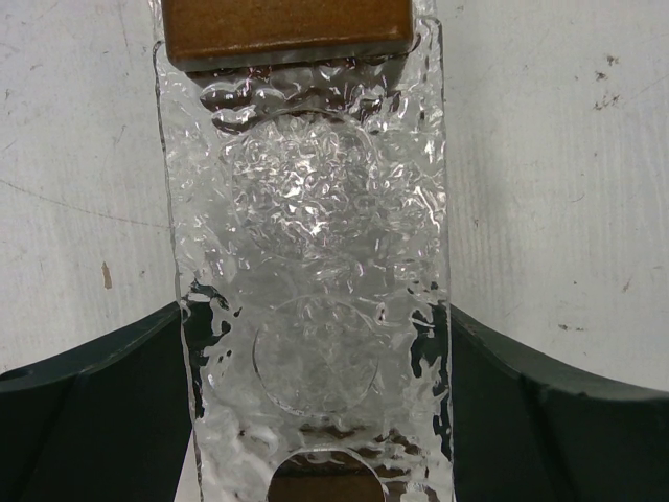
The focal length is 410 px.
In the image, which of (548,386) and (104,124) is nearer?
(548,386)

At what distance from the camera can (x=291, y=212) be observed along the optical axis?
108 millimetres

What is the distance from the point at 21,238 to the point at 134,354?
0.143 metres

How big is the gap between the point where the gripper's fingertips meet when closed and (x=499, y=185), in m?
0.094

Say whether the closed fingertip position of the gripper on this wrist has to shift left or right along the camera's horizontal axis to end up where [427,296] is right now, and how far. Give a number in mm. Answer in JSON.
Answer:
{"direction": "right", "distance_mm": 31}

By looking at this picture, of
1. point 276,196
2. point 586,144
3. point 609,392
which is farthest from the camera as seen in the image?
point 586,144

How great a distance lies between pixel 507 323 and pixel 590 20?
0.131m

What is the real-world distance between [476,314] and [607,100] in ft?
0.346

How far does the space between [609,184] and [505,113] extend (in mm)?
55

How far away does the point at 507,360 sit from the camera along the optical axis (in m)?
0.086

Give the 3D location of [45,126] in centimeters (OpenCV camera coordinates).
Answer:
(-12.8, -5.8, 18.1)

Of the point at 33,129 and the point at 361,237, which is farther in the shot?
the point at 33,129

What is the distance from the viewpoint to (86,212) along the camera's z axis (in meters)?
0.185

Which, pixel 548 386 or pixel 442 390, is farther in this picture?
pixel 442 390

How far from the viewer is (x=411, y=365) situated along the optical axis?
4.44 inches

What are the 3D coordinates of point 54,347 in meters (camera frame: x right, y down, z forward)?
(-0.132, 0.044, 0.194)

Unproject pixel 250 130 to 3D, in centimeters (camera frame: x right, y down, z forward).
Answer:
(-2.2, -3.4, 11.0)

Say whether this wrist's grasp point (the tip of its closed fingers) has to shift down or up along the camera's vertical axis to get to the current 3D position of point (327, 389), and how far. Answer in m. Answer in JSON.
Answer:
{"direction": "down", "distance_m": 0.020}

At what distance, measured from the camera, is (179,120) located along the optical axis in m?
0.111

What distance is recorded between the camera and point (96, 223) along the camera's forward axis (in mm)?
186

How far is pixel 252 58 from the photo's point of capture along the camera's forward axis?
99 mm

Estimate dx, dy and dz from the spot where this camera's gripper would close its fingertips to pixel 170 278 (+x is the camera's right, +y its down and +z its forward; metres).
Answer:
(-0.069, -0.007, 0.038)

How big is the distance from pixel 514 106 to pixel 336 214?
0.112 metres

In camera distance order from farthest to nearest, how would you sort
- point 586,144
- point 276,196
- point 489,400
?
1. point 586,144
2. point 276,196
3. point 489,400

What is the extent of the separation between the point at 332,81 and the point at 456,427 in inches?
3.85

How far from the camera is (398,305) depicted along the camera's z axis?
0.111 m

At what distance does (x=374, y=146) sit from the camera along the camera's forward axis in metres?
0.109
